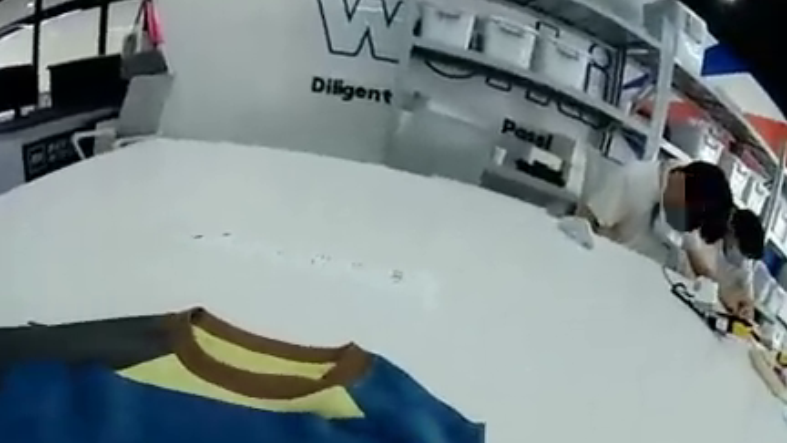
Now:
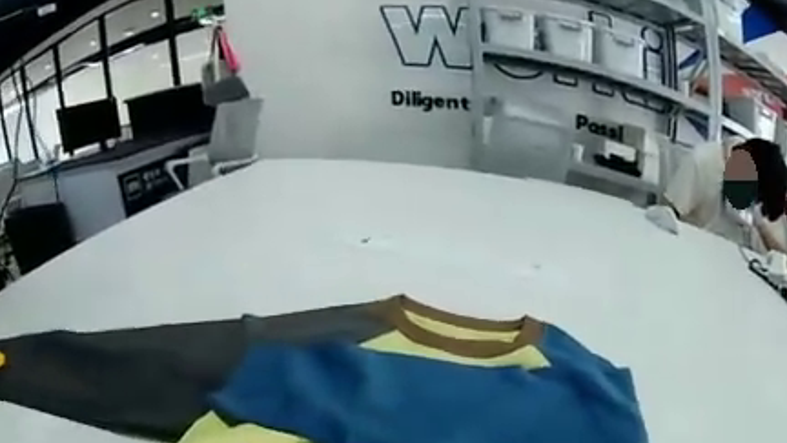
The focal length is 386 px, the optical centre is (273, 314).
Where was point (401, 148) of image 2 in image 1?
[315, 136]
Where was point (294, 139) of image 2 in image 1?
[207, 118]
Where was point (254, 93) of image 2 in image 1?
[171, 69]
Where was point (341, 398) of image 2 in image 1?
[75, 438]
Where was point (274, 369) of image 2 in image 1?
[27, 393]
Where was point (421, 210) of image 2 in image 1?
[284, 203]
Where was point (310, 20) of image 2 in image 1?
[242, 0]
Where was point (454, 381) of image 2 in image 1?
[216, 431]
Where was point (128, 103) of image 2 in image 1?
[51, 69]
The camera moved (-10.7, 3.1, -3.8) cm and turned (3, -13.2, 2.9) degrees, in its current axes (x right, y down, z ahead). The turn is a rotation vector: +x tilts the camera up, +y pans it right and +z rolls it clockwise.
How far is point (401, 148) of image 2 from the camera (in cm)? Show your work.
Match in image 1: (315, 136)
Lens distortion: too large to triangulate
Estimated depth ~ 236.2 cm
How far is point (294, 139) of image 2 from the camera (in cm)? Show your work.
Match in image 1: (207, 118)
Lens distortion: too large to triangulate
Estimated depth ~ 262.4 cm
